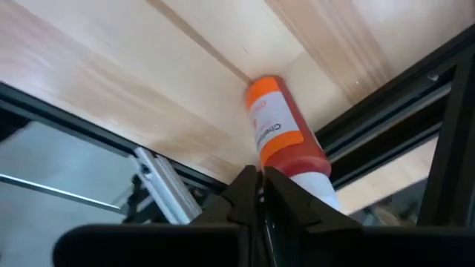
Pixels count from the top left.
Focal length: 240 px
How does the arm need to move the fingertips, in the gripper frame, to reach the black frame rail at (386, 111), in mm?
106 millimetres to the right, 6 millimetres up, 88 millimetres forward
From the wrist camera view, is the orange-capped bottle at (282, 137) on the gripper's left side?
No
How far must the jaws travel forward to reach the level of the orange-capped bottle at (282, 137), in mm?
24 millimetres
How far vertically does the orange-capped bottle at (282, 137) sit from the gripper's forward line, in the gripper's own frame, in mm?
9 millimetres up
